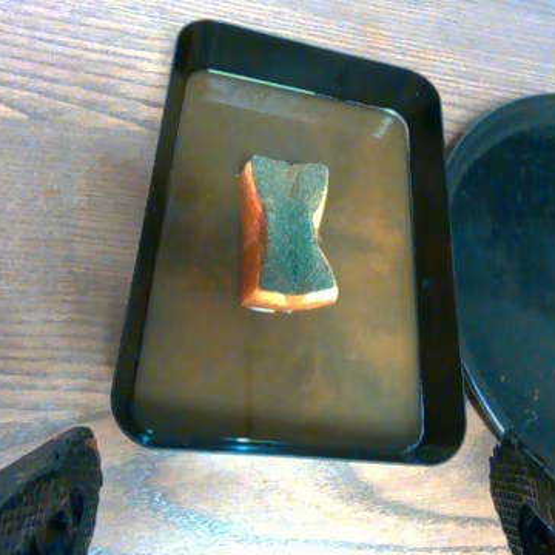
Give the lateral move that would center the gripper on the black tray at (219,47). 5.4cm to the left.
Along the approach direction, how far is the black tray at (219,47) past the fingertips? 31.2cm more.
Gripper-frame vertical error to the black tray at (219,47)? The gripper should go 6.4cm up.
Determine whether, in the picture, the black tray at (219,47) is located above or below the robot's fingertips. In the picture, the black tray at (219,47) is above the robot's fingertips.
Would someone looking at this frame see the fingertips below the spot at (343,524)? No.
